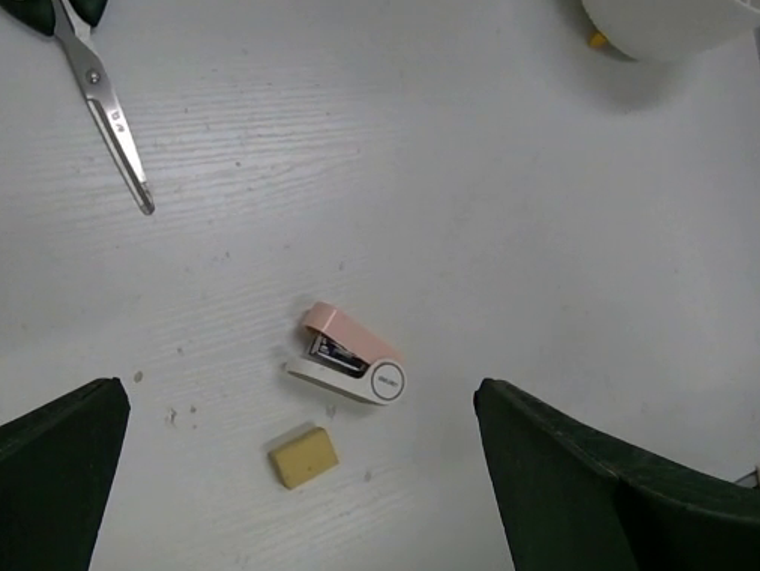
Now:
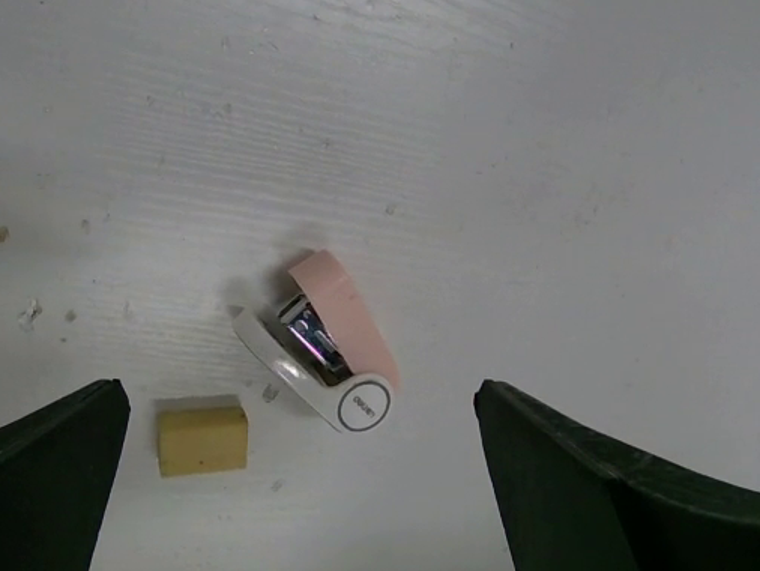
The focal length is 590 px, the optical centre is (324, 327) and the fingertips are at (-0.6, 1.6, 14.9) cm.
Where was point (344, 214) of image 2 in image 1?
[317, 281]
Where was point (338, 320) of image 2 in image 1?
[343, 333]
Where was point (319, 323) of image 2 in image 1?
[334, 341]
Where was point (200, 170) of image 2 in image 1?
[227, 293]
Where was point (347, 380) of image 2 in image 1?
[368, 369]
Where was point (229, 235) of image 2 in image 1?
[259, 322]
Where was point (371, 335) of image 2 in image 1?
[369, 336]
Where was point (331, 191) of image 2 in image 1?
[303, 272]
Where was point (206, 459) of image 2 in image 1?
[311, 464]
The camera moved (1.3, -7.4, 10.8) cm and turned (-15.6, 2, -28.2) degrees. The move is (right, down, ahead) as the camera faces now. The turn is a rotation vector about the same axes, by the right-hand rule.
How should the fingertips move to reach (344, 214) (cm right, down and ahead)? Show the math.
Match in image 1: (317, 281)
Lens distortion: small
With the camera's turn undone = (317, 281) rotated by (15.6, -2, 28.2) degrees = (361, 116)
Shift in y = 116 − 214 = -98 px
Pixels from centre = 116 − 327 = -211 px
Depth = (focal length × move down − pixels from centre × move ahead) / shift = (590 × (-7.4) − (-211) × 10.8) / (-98) = (-4366 − (-2278.8)) / (-98) = -2087.2 / (-98) = 21.3 cm
Right of the camera = (x − centre x) × depth / focal length = (344 − 324) × 21.3 / 590 = 0.7 cm
Down from the camera = (y − centre y) × depth / focal length = (214 − 327) × 21.3 / 590 = -4.1 cm
Offset = (right, down, depth) − fingertips = (0.7, -4.1, 21.3) − (-0.6, 1.6, 14.9) = (1.3, -5.7, 6.4) cm
Between the fingers? no
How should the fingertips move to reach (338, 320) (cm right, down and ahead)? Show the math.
Match in image 1: (343, 333)
Lens distortion: small
With the camera's turn undone = (343, 333) rotated by (15.6, -2, 28.2) degrees = (358, 179)
Shift in y = 179 − 320 = -141 px
Pixels from centre = 179 − 327 = -148 px
Depth = (focal length × move down − pixels from centre × move ahead) / shift = (590 × (-7.4) − (-148) × 10.8) / (-141) = (-4366 − (-1598.4)) / (-141) = -2767.6 / (-141) = 19.6 cm
Right of the camera = (x − centre x) × depth / focal length = (338 − 324) × 19.6 / 590 = 0.5 cm
Down from the camera = (y − centre y) × depth / focal length = (320 − 327) × 19.6 / 590 = -0.2 cm
Offset = (right, down, depth) − fingertips = (0.5, -0.2, 19.6) − (-0.6, 1.6, 14.9) = (1.1, -1.8, 4.7) cm
Between the fingers? no
